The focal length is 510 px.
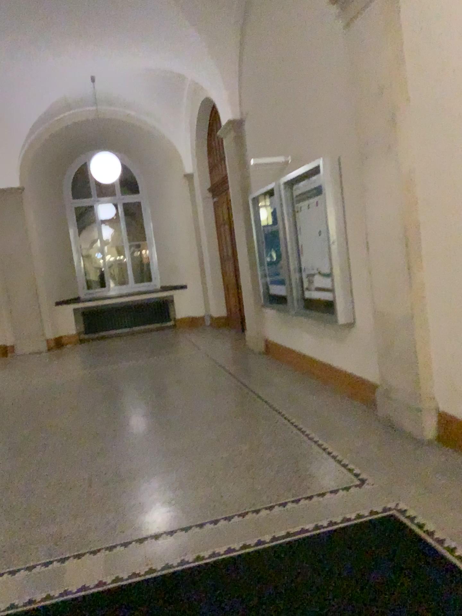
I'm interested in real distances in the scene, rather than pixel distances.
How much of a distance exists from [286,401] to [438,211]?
2.44 metres

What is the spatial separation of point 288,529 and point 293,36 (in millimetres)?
4414

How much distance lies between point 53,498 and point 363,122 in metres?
3.41

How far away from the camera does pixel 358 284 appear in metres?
4.47

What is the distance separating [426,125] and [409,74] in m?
0.38

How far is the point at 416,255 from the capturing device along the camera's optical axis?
3.50 metres

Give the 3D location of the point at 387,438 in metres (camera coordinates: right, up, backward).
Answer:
(1.16, -1.01, -3.78)

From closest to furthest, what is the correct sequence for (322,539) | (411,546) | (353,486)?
(411,546), (322,539), (353,486)

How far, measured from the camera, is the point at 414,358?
143 inches

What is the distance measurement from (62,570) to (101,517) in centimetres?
53

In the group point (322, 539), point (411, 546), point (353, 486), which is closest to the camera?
point (411, 546)

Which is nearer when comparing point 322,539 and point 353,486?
point 322,539

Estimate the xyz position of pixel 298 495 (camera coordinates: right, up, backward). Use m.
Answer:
(0.41, -1.16, -3.06)

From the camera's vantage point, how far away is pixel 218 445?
4059 millimetres

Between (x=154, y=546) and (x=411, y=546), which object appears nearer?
(x=411, y=546)

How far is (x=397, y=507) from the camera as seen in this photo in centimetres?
279

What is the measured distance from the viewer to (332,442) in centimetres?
382

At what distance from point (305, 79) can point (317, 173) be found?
0.91m

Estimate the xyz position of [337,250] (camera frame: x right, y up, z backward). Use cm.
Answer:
(98, 47, -470)

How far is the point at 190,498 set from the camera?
319 centimetres

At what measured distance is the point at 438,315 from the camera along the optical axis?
11.2ft

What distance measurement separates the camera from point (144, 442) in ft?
14.1
